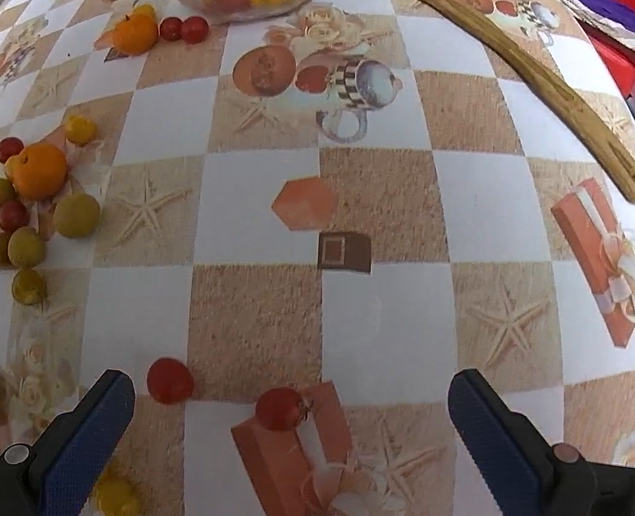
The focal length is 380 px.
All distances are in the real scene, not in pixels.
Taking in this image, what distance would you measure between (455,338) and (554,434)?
78 millimetres

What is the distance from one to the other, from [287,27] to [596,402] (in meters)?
0.311

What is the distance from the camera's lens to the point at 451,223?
7.19 inches

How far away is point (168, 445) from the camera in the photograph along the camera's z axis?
15.1cm

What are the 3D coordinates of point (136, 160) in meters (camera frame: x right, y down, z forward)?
(-0.108, -0.059, 0.201)

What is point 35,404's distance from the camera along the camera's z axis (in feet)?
0.508

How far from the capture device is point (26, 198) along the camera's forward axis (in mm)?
181

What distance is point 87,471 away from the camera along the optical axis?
0.067 m

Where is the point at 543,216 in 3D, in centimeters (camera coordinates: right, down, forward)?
(12.8, -2.4, 18.3)

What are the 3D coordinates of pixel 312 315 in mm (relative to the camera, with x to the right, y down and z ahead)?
(-2, 26, 170)

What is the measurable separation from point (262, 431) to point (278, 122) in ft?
0.537

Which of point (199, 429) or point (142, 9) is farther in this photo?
point (142, 9)

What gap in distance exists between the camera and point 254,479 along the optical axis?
146 mm

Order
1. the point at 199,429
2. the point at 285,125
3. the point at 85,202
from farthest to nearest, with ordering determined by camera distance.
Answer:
the point at 285,125 → the point at 85,202 → the point at 199,429

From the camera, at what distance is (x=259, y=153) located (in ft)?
0.651

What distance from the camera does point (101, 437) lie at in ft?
0.251

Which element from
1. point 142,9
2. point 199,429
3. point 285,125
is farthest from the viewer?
point 142,9

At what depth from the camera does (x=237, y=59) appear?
22.5cm

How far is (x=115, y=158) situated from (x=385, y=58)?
187 mm

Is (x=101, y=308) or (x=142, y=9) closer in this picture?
(x=101, y=308)

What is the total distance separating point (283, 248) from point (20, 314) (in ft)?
0.546

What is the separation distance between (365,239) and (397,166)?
1.83 inches
